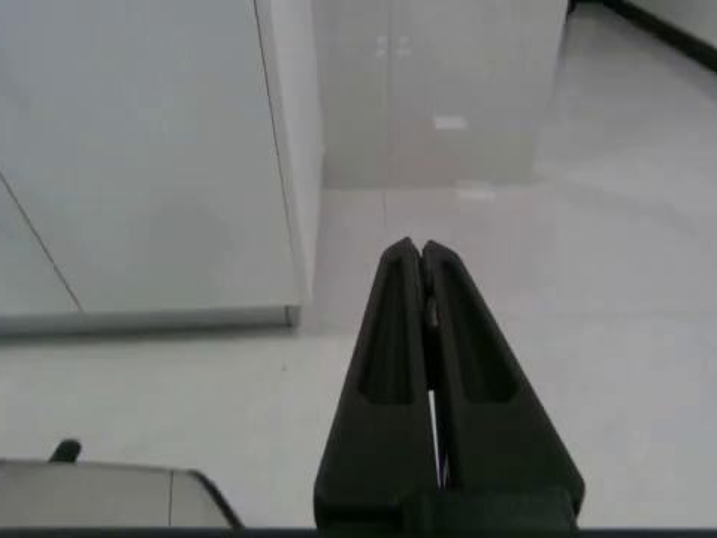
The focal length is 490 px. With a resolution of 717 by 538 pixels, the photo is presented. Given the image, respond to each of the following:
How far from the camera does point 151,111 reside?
2.094 ft

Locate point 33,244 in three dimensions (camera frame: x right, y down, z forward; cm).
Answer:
(-51.3, -3.9, 79.0)

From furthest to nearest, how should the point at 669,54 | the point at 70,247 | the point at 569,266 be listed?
1. the point at 669,54
2. the point at 569,266
3. the point at 70,247

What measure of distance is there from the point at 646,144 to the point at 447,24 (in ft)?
2.466

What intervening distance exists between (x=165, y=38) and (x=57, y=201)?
314 millimetres

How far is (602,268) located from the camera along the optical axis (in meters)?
1.060

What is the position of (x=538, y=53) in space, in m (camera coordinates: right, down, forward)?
(0.446, -0.536, 1.178)

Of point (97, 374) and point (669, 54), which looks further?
point (669, 54)

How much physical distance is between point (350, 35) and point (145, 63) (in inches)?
25.93

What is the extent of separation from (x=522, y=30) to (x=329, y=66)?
473 millimetres

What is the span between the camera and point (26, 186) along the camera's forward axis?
71.6cm

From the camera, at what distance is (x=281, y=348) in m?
0.926

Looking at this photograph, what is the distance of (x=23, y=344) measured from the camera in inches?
38.15

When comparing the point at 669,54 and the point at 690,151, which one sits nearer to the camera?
the point at 690,151

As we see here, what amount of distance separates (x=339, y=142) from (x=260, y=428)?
2.638ft

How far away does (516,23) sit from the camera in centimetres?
113.2

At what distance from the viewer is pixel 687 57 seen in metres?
1.882

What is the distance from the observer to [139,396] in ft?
2.863

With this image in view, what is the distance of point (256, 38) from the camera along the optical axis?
581 mm

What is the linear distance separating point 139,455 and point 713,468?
0.916 meters

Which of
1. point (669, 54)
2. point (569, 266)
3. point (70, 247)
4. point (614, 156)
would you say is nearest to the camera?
point (70, 247)

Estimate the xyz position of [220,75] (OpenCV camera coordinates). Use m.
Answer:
(-0.170, -0.238, 0.607)

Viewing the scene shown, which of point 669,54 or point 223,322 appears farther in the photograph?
point 669,54
